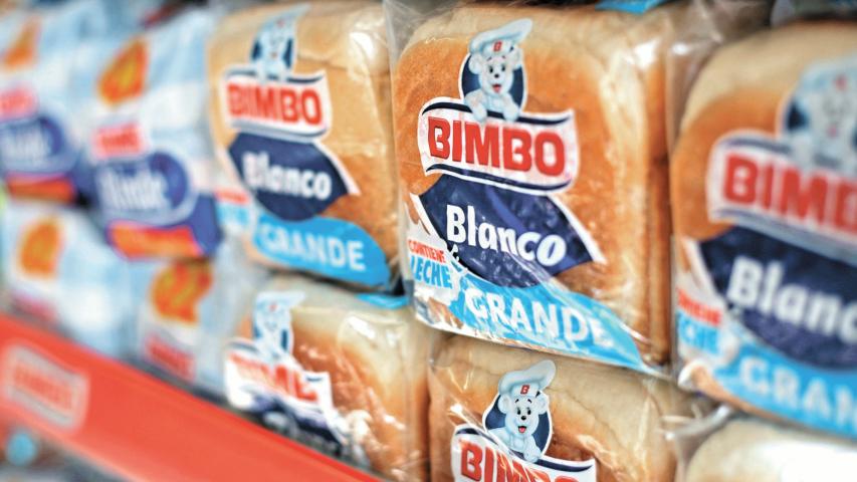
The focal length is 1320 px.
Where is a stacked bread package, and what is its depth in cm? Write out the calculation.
Location: (156, 144)
Opposite edges: (152, 256), (162, 23)
Size in the image = √((162 - 152)² + (256 - 23)²) = 233 px
Real size ≈ 12.0 cm
Distance from the camera = focal length · real size / size in the image = 1320 · 12.0 / 233 = 68.0 cm
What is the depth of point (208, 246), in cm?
66.8
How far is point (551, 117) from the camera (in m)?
0.45
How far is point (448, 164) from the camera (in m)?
0.49
